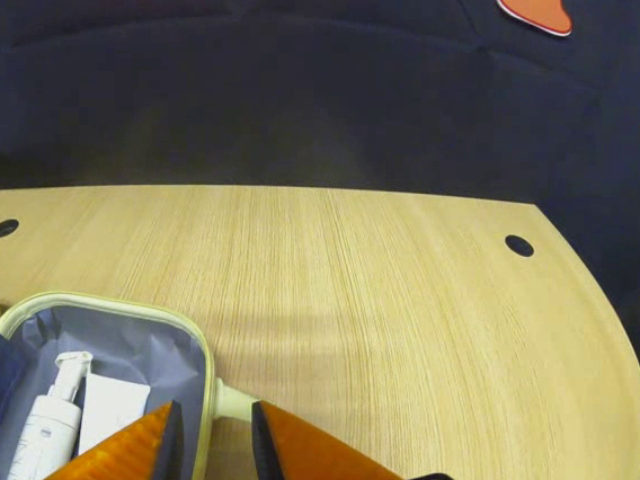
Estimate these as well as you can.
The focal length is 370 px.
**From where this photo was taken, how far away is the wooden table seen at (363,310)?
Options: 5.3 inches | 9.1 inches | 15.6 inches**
15.6 inches

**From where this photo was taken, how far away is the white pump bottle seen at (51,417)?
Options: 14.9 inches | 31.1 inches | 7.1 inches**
7.1 inches

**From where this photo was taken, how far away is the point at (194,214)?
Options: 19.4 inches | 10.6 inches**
19.4 inches

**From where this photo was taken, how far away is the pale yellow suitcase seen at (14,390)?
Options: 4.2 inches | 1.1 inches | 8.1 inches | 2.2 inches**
8.1 inches

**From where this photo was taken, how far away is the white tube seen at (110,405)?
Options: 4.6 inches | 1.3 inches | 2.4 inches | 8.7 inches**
8.7 inches

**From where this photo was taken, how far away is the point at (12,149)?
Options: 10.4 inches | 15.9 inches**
15.9 inches

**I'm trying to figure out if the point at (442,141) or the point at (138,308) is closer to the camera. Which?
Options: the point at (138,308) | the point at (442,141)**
the point at (138,308)

